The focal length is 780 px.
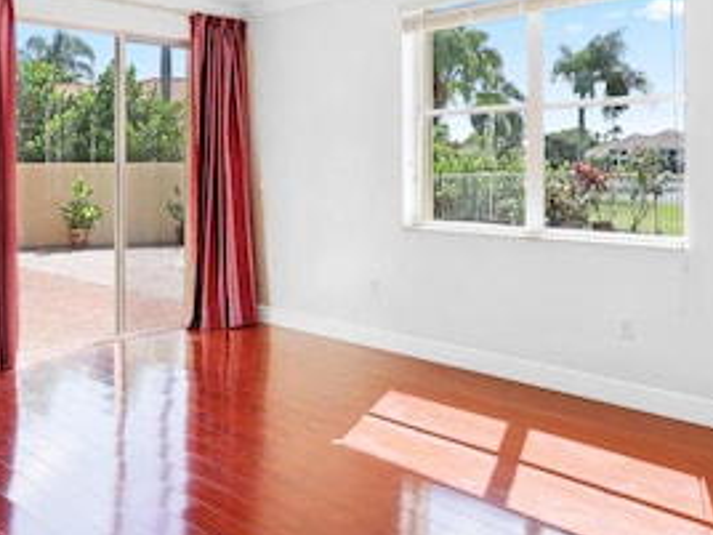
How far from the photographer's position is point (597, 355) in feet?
14.8

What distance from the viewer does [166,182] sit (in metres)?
5.94

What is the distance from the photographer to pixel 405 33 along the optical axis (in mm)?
5227

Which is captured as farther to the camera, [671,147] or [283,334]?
[283,334]

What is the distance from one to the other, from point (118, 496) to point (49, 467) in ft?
1.51

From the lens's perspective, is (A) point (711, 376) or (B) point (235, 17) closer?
(A) point (711, 376)

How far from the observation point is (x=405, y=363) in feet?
17.3

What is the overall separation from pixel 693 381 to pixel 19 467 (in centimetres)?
321

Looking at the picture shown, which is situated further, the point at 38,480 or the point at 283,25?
the point at 283,25

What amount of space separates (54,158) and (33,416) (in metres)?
1.97

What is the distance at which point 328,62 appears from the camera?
5.68 metres

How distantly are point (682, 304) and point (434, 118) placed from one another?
201 cm

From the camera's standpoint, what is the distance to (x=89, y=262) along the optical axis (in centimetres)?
561

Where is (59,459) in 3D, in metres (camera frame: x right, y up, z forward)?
(-1.31, -0.82, 3.51)

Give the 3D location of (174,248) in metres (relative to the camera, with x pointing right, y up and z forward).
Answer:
(-1.44, 0.17, 6.09)

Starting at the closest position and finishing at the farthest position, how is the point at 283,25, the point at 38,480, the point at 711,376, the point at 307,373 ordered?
1. the point at 38,480
2. the point at 711,376
3. the point at 307,373
4. the point at 283,25

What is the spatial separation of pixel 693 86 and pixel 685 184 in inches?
19.7

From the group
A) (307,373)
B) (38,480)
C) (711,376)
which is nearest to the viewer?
(38,480)

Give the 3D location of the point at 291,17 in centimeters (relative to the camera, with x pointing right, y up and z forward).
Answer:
(-51, 196, 588)

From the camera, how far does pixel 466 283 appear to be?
5.09 meters

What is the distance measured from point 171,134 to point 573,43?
3.07 meters

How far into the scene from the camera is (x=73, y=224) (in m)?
5.43

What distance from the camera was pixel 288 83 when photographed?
599 cm
